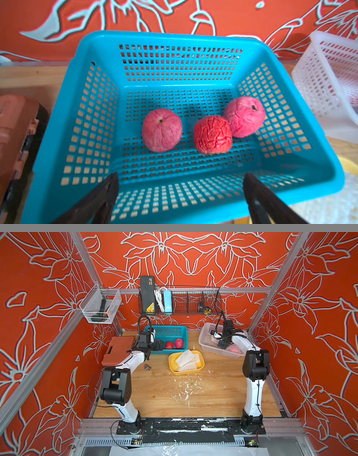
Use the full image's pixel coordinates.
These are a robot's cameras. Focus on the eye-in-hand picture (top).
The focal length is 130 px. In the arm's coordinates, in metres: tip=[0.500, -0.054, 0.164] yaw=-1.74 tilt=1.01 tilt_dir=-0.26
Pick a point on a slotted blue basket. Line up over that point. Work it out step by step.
Slotted blue basket: pixel (174, 37)
Where the gripper would land: (170, 183)
Gap right in the image ~ -0.007 m, ignoring height (the point only appears right of the landing spot because of the viewpoint)
Gap up in the image ~ 0.218 m
Image right, in the arm's axes = (cos(yaw), sin(yaw)) = (cos(-1.74), sin(-1.74)) = (-0.168, -0.986)
Image up, in the arm's axes = (-sin(yaw), cos(yaw)) = (0.986, -0.168)
Move = gap right * image right + gap up * image up = -0.007 * (-0.168, -0.986) + 0.218 * (0.986, -0.168) = (0.216, -0.030) m
Goal = tip + move = (0.500, -0.054) + (0.216, -0.030) = (0.716, -0.084) m
Distance to move = sqrt(0.216**2 + (-0.030)**2) = 0.218 m
Lined up before the move (within 0.02 m)? 0.218 >= 0.02, so no
